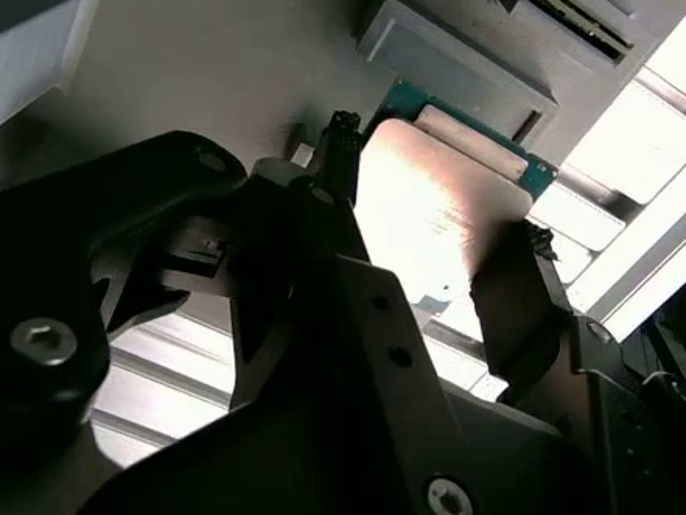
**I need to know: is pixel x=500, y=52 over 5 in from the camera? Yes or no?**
yes

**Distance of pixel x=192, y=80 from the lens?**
7.2 in

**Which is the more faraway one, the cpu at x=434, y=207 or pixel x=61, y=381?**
the cpu at x=434, y=207

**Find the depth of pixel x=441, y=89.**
6.6 in

